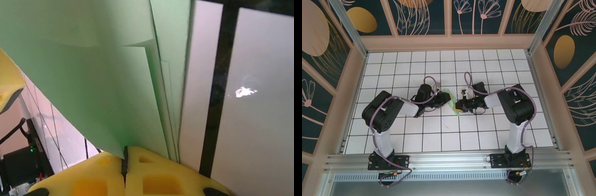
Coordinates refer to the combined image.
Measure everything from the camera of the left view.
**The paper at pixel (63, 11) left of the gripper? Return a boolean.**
True

